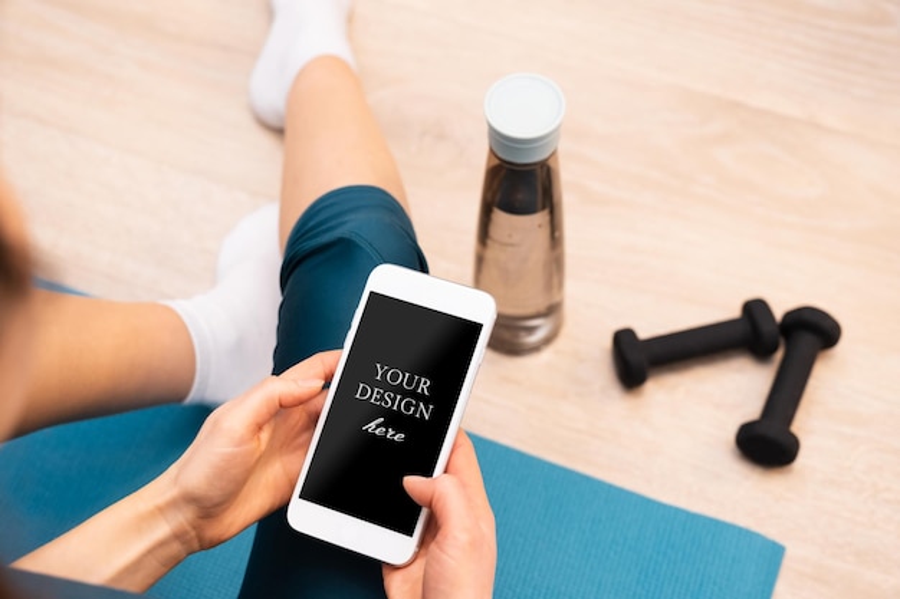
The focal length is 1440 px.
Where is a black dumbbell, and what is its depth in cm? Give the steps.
Location: (695, 342)
Edge pixels: (616, 361), (777, 323)
Size in pixels = sqrt((777 - 616)^2 + (361 - 323)^2) = 165 px
Actual size: about 15.8 cm
Distance = focal length * actual size / size in pixels = 1440 * 15.8 / 165 = 137.9 cm
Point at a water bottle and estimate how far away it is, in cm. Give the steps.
Location: (524, 214)
Edge pixels: (521, 352), (524, 73)
Size in pixels = sqrt((524 - 521)^2 + (352 - 73)^2) = 279 px
Actual size: about 25.0 cm
Distance = focal length * actual size / size in pixels = 1440 * 25.0 / 279 = 129.0 cm
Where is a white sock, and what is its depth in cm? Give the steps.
Location: (236, 312)
Edge pixels: (213, 404), (265, 206)
Size in pixels = sqrt((265 - 213)^2 + (404 - 206)^2) = 205 px
Actual size: about 20.6 cm
Distance = focal length * actual size / size in pixels = 1440 * 20.6 / 205 = 144.7 cm
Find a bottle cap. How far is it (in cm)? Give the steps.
Location: (524, 117)
Edge pixels: (521, 163), (528, 73)
Size in pixels = sqrt((528 - 521)^2 + (163 - 73)^2) = 90 px
Actual size: about 7.5 cm
Distance = focal length * actual size / size in pixels = 1440 * 7.5 / 90 = 120.0 cm
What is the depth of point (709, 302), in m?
1.431
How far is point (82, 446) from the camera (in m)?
1.370
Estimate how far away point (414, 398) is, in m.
1.168
